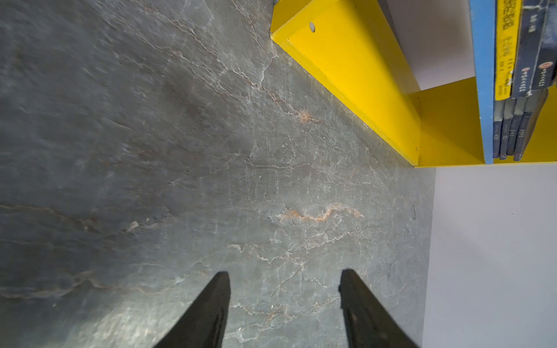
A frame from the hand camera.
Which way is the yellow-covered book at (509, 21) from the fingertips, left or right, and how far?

16.7 centimeters right.

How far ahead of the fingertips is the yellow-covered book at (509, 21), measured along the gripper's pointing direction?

Roughly 10.9 centimeters.

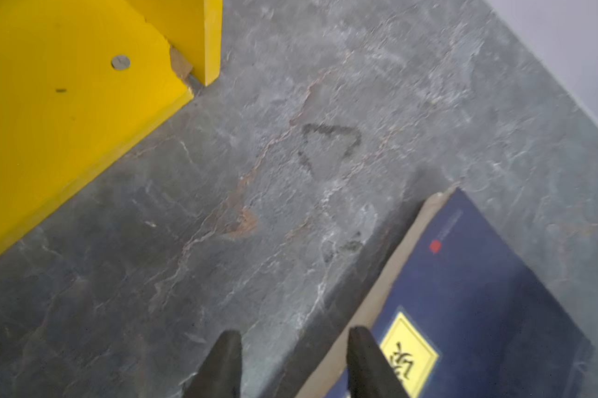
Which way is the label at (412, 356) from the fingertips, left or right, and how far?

6.3 centimeters right.

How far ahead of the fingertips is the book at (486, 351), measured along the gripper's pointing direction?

Roughly 4.8 centimeters.

